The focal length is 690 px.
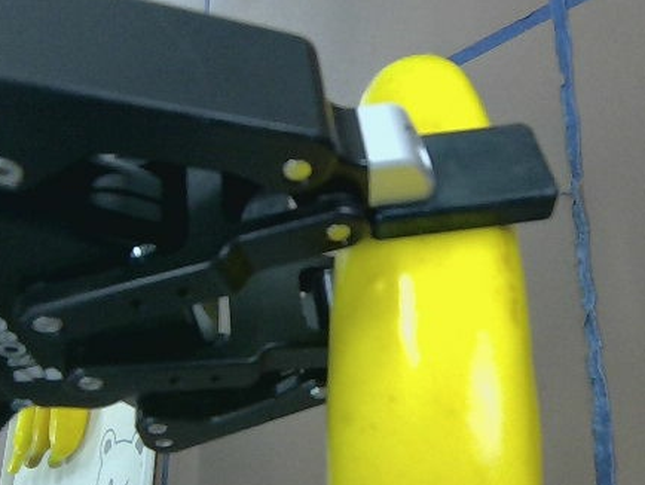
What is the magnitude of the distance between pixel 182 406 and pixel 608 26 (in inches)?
11.38

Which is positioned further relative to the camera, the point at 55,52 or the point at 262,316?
the point at 262,316

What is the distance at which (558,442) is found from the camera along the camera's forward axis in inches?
12.47

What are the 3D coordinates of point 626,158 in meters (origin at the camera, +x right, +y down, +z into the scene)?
(0.144, -0.040, 0.320)

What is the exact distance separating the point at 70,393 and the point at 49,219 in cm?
5.6

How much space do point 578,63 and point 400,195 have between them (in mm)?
274

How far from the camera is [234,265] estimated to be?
12.5 cm

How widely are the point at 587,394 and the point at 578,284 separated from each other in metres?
0.052

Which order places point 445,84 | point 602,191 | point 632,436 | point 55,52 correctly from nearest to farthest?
point 55,52, point 445,84, point 632,436, point 602,191

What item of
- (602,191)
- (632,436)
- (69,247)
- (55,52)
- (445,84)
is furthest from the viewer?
(602,191)

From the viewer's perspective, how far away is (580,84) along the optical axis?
0.349 meters

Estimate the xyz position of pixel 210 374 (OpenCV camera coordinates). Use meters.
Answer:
(-0.026, 0.030, 0.158)

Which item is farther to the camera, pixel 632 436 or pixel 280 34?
pixel 632 436

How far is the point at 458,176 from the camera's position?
0.410ft

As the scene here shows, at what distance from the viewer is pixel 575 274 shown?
327 mm

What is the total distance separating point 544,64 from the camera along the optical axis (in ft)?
1.210

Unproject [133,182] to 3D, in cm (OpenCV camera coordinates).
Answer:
(-3.5, -1.1, 12.9)

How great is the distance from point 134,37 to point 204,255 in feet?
0.130

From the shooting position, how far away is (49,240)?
0.398 feet

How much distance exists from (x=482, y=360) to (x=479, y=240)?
0.91 inches

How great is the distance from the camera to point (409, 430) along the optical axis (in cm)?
11.6

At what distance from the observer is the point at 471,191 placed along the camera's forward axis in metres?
0.123

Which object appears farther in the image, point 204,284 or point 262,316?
point 262,316
